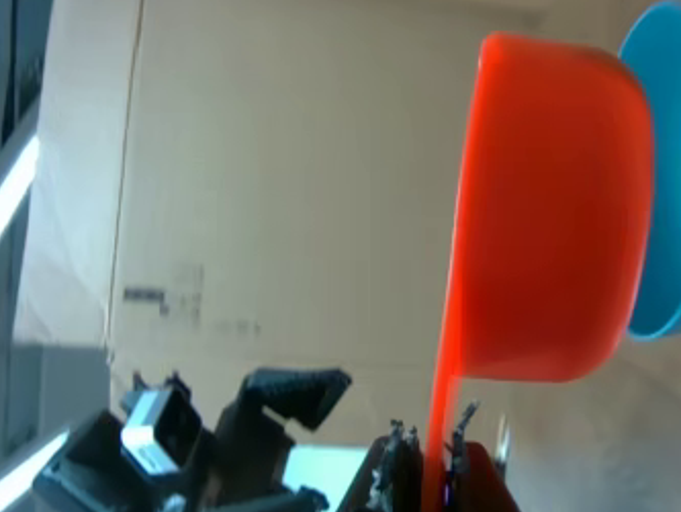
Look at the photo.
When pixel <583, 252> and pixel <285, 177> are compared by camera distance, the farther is pixel <285, 177>.
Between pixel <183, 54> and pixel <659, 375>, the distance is 830 mm.
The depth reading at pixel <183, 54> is 1044 mm.
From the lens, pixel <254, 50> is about 1042 mm away.
